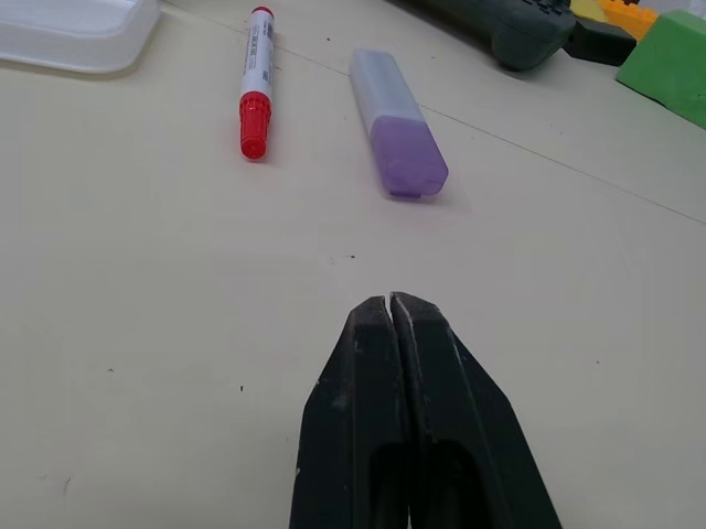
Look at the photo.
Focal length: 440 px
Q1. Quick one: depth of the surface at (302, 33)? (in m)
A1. 0.262 meters

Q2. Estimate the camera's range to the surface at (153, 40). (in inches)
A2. 8.4 inches

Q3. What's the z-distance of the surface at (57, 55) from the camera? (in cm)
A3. 18.2 centimeters

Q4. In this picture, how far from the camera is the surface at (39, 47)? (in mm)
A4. 181 millimeters

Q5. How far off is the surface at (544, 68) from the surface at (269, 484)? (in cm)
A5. 35.0 centimeters

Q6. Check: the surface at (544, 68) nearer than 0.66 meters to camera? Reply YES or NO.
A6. YES

